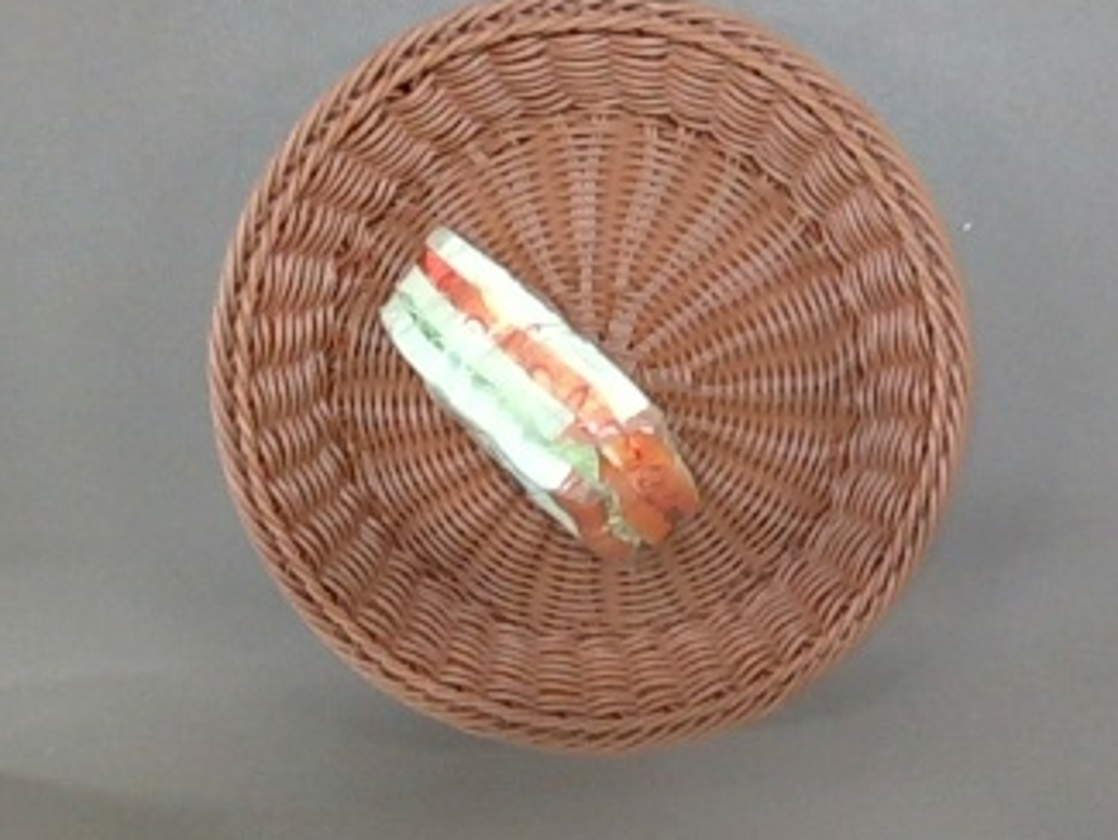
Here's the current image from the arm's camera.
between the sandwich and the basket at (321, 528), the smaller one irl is the sandwich.
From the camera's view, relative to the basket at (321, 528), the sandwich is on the right.
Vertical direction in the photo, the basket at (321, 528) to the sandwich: up.
